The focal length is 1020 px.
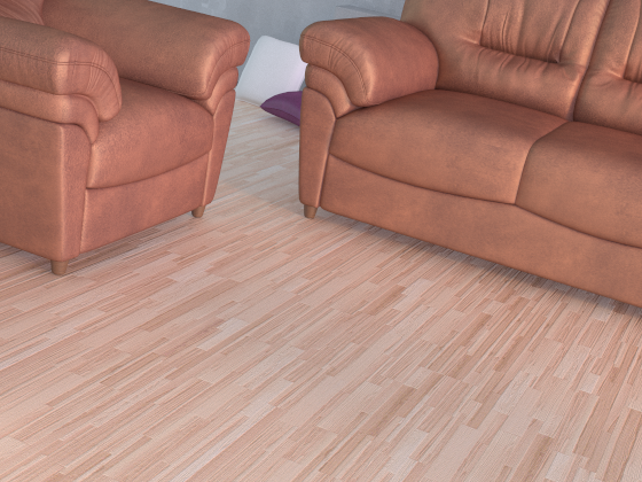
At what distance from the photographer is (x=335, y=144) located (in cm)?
331

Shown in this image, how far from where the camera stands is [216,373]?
228 cm

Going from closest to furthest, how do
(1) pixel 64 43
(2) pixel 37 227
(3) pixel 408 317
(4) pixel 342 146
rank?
(1) pixel 64 43, (2) pixel 37 227, (3) pixel 408 317, (4) pixel 342 146

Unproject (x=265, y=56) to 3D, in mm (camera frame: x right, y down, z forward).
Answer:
(-272, -901, 5010)

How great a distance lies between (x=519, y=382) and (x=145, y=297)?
97 cm

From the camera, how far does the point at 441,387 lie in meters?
2.41

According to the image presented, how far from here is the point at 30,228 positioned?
2.59 m

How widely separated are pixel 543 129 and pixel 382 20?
736 millimetres

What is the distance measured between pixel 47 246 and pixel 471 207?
1314mm

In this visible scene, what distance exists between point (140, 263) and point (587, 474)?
4.39 feet

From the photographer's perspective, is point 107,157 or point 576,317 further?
point 576,317

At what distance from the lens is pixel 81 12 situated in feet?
10.4

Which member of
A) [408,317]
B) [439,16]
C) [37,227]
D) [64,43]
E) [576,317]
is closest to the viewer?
[64,43]

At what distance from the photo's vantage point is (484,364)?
258 cm

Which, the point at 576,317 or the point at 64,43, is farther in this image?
the point at 576,317

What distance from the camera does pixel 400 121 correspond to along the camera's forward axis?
322 cm

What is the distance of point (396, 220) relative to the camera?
3301 mm

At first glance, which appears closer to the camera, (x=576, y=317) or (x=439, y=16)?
(x=576, y=317)

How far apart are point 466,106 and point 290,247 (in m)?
0.79

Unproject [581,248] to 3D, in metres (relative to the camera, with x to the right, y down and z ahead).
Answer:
(0.79, 0.02, 3.07)

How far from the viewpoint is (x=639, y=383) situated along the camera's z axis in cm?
263

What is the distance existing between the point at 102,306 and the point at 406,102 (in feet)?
4.33

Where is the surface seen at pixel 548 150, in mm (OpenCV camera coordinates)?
(688, -272, 3068)
